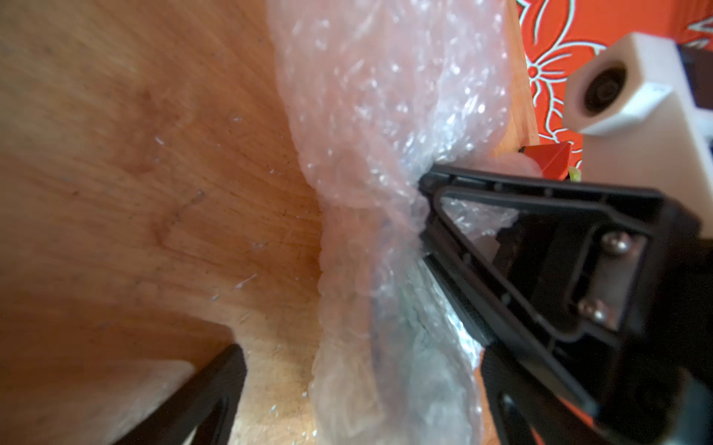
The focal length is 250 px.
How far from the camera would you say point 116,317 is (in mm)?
71

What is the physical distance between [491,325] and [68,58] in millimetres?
146

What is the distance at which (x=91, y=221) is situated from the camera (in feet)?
0.220

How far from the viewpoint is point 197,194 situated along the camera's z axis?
0.084 m

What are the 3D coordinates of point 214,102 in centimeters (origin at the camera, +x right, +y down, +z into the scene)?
(-5.0, -3.8, 8.7)

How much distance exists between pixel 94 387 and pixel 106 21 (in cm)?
9.4

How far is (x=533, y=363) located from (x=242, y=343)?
10.4 centimetres

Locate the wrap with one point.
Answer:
[386, 365]

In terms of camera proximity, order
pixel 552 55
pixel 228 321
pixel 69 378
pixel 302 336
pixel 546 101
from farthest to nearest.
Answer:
pixel 546 101, pixel 552 55, pixel 302 336, pixel 228 321, pixel 69 378

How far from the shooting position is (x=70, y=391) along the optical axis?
0.066 metres

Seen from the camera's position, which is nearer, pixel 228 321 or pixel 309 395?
pixel 228 321

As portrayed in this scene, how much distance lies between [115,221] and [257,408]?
3.35 inches

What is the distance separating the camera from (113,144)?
0.228 feet

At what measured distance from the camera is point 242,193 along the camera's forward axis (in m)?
0.095

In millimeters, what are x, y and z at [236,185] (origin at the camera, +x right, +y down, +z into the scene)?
(-46, -11, 94)

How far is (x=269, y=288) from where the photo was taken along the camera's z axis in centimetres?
10.5

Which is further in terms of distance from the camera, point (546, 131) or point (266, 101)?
point (546, 131)

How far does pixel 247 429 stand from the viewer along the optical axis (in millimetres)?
101
